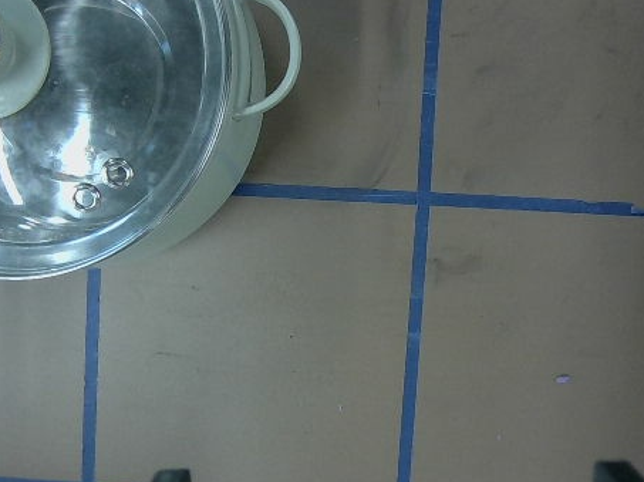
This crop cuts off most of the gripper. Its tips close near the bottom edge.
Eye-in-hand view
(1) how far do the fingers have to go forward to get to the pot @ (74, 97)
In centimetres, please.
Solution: 21.7 cm
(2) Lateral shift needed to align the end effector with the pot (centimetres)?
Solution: 15.9 cm to the left
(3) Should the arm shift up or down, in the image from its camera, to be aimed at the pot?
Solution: up
